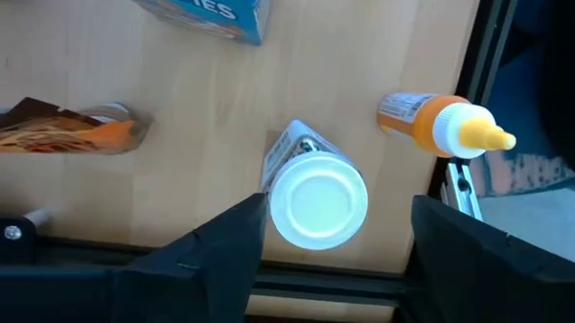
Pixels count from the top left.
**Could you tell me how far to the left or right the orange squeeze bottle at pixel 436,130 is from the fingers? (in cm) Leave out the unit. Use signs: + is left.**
-5.6

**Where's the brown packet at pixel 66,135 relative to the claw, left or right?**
left

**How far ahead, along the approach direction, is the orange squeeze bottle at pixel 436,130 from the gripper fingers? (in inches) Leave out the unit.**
2.4

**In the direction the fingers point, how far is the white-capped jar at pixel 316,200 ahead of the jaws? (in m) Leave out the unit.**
0.027

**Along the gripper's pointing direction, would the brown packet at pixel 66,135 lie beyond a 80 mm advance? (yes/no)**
No.

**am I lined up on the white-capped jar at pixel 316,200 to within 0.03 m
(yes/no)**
Yes.

